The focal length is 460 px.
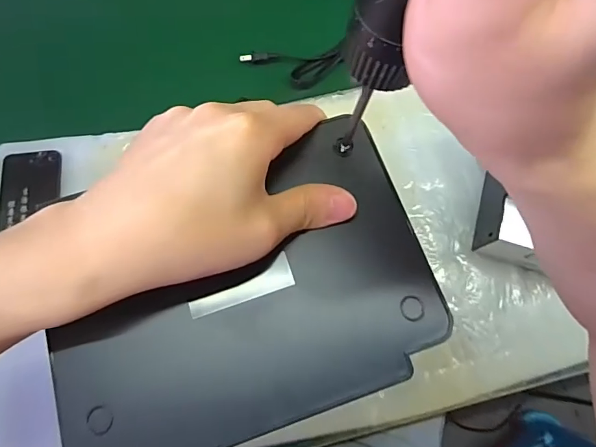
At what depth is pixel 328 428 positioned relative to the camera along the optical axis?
559 millimetres

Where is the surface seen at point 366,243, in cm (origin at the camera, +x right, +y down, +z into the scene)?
(3.6, 1.0, 24.6)

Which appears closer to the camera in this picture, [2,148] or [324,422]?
[324,422]

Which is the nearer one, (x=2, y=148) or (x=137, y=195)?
(x=137, y=195)

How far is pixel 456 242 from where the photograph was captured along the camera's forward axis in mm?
611

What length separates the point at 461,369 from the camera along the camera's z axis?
0.573 meters

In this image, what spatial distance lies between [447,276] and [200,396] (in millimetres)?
441

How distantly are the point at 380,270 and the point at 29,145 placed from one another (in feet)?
2.008

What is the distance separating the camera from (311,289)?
0.786 ft

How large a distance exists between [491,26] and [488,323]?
56.7cm

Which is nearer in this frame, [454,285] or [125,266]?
[125,266]

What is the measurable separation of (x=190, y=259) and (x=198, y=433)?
0.282ft

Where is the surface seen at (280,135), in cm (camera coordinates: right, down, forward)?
(-0.9, -4.4, 22.2)

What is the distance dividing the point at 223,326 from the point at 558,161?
0.165 m

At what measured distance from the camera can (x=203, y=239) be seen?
0.194m

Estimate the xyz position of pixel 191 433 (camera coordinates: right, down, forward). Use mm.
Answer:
(-50, 96, 222)

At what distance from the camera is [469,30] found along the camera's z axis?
3.84 inches

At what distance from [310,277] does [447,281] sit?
0.403 m

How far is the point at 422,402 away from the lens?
568 mm

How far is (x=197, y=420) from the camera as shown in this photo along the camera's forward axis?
0.223 meters

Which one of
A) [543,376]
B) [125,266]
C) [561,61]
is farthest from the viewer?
[543,376]

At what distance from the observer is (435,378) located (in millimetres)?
573

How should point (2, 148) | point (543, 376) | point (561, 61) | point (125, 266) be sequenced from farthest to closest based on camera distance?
point (2, 148) > point (543, 376) > point (125, 266) > point (561, 61)
